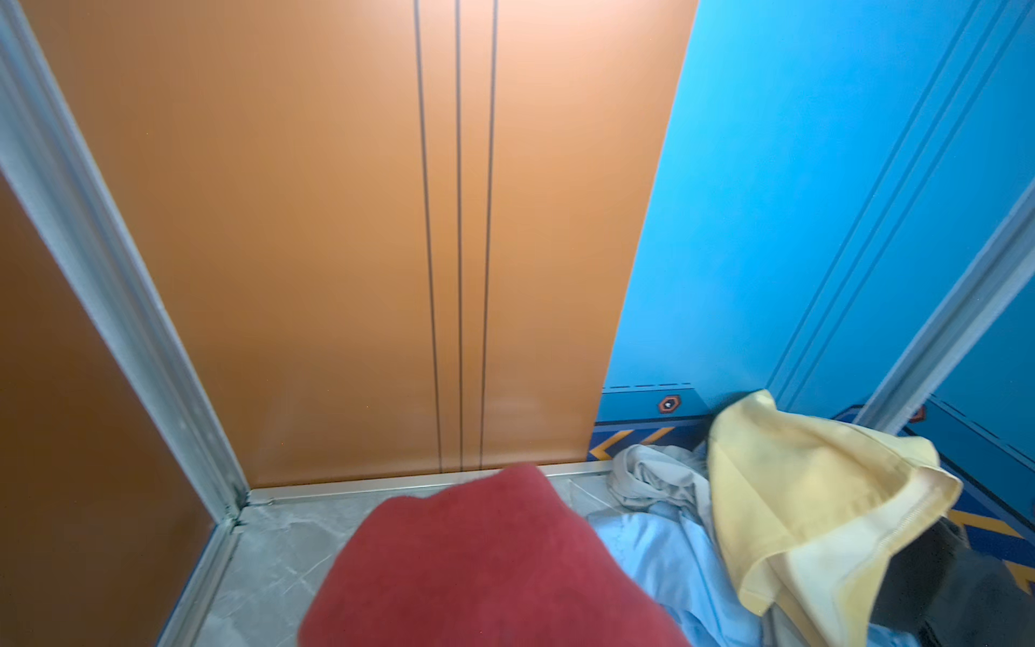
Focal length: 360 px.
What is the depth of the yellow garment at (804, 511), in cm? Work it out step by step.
Actual span ~ 24.9 cm
Edges: (747, 607), (856, 425)
Span in pixels = sqrt((856 - 747)**2 + (607 - 425)**2) = 212 px
Depth = focal length * actual span / span in pixels = 360 * 24.9 / 212 = 42.3 cm
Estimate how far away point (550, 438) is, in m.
0.656
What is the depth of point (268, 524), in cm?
54.9
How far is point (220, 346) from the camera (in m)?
0.476
